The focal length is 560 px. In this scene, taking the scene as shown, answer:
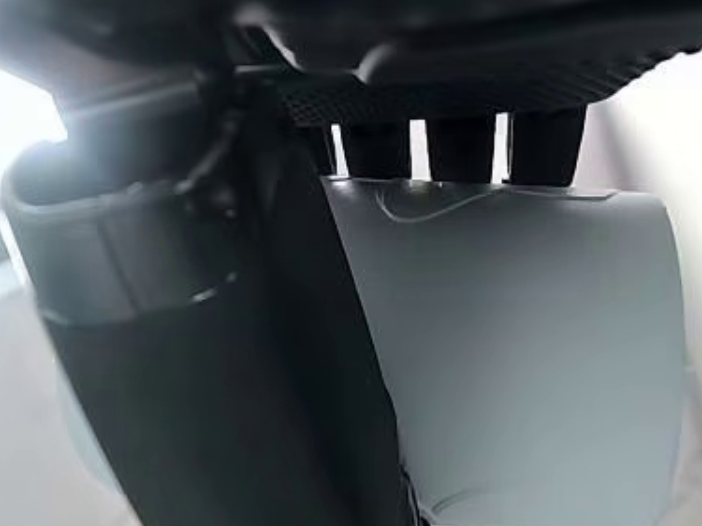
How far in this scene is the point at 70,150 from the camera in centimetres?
6.3

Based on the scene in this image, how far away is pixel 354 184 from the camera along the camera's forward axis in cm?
11.2

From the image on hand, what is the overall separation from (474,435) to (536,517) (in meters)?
0.02

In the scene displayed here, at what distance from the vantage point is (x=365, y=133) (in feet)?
0.41

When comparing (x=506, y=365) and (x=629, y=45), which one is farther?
(x=506, y=365)

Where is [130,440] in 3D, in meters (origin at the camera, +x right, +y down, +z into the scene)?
(-0.028, 0.023, 0.073)

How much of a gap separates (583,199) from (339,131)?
5.9 centimetres

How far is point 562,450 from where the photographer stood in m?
0.09

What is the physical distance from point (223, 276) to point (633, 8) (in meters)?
0.05

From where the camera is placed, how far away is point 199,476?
0.242 feet

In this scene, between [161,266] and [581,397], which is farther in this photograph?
[581,397]

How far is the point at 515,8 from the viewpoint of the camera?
49 mm

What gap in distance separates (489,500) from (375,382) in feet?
0.10

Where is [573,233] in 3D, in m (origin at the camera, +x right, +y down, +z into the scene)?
(0.040, -0.005, 0.098)

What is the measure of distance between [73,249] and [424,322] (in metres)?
0.06

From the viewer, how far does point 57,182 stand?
0.06 m

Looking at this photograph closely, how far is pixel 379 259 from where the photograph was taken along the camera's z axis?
9.9 cm

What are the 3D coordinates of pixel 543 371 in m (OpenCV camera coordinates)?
(0.033, 0.018, 0.093)

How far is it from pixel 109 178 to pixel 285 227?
0.02 m

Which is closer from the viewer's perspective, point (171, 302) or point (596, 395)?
point (171, 302)

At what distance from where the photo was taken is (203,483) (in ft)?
0.24
